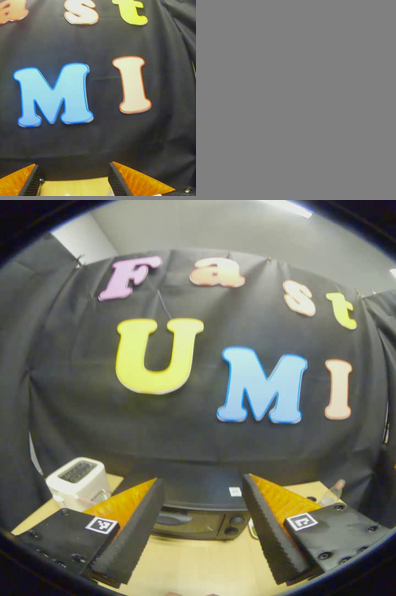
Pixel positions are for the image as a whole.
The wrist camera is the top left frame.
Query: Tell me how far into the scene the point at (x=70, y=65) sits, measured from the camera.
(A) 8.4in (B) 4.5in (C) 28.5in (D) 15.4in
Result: (C)
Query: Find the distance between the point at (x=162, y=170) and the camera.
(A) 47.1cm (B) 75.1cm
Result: (B)
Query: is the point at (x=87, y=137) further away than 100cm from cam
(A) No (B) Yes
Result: (A)
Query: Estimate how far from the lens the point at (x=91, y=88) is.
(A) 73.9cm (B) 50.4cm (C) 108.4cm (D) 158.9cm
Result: (A)
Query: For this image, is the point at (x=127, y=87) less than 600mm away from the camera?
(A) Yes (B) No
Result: (B)
